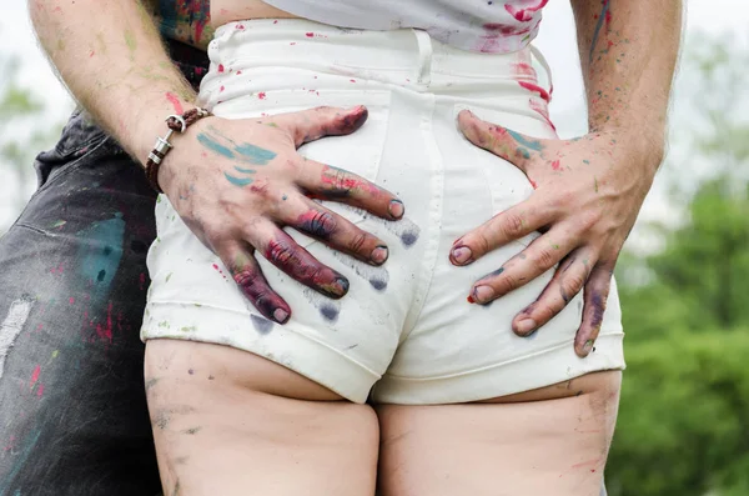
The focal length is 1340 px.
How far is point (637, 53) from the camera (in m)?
1.212
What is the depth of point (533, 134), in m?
1.108
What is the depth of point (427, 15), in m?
1.050
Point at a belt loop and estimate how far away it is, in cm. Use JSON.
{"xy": [423, 56], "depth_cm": 104.7}
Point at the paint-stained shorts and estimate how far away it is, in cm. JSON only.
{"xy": [437, 196], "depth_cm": 101.7}
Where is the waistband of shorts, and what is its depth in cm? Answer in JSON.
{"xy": [366, 54], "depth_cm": 104.6}
